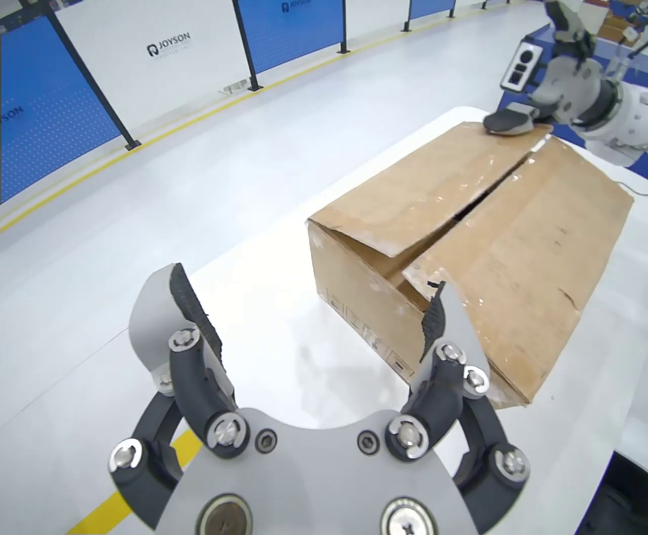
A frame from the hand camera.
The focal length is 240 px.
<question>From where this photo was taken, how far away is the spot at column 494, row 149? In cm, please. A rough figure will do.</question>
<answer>28</answer>
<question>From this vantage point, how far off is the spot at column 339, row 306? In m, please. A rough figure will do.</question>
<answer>0.34</answer>
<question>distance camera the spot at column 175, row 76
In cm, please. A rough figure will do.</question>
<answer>203</answer>
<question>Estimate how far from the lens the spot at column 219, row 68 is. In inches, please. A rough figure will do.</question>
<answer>87</answer>
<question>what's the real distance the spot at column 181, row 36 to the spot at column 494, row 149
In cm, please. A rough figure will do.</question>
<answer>276</answer>
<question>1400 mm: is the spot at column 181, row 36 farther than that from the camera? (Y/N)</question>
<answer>Y</answer>
